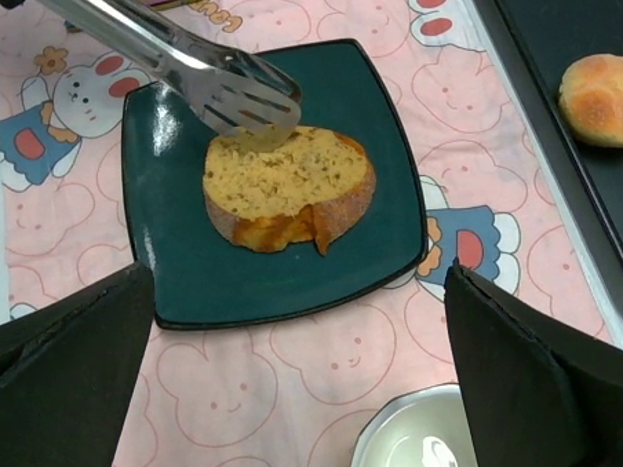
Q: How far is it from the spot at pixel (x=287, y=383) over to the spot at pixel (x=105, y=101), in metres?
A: 0.245m
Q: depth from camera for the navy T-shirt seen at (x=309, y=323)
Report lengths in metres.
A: The camera can't see the navy T-shirt from here.
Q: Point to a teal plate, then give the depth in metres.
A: (x=177, y=251), 0.339m
